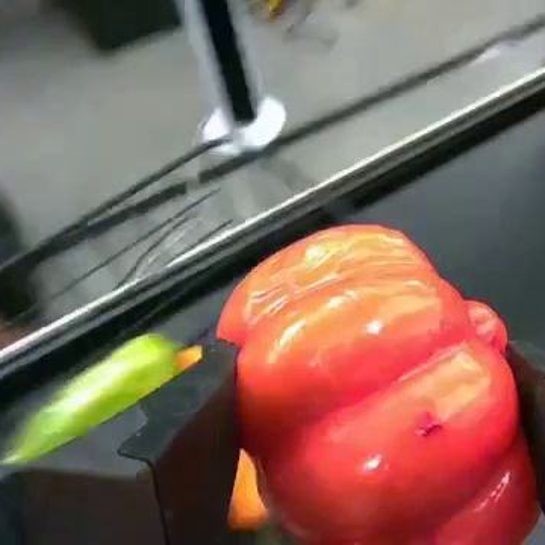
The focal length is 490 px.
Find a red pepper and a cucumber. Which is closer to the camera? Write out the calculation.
Red pepper: at (385, 444), depth: about 7.9 cm
Cucumber: at (140, 365), depth: about 30.1 cm
Depths: 7.9 < 30.1
Closer: red pepper
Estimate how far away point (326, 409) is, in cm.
8.2
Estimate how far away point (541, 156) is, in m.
0.463
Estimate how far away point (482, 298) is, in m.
0.377
